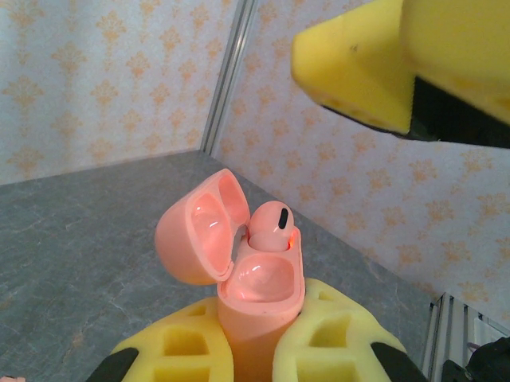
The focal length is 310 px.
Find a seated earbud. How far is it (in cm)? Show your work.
Location: (271, 227)
Opposite edges: (248, 226), (293, 226)
Apparent size = 293 − 248 = 45 px
Actual size ≈ 1.5 cm
Depth = focal length × actual size ÷ apparent size = 310 × 1.5 ÷ 45 = 10.3 cm
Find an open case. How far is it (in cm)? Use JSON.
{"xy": [259, 290], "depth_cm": 8.0}
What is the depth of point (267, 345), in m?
0.07
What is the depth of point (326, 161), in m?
0.78
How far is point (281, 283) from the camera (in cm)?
8.2
